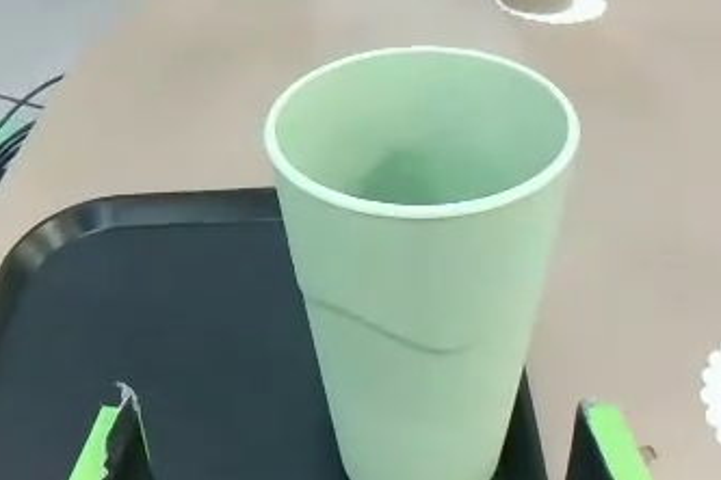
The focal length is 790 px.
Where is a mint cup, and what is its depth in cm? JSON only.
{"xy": [421, 163], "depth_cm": 26.9}
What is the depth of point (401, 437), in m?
0.25
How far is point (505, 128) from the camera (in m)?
0.25
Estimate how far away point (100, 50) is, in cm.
63.0
